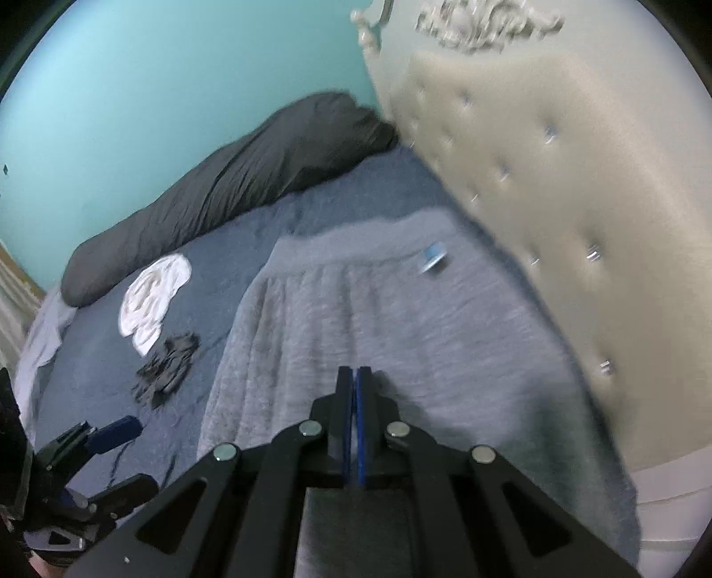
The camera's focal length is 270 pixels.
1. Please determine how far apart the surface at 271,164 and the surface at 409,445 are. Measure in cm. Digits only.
89.0
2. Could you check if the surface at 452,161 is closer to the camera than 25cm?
no
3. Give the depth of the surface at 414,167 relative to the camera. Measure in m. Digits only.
0.692
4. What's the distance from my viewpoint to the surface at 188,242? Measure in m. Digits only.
0.874
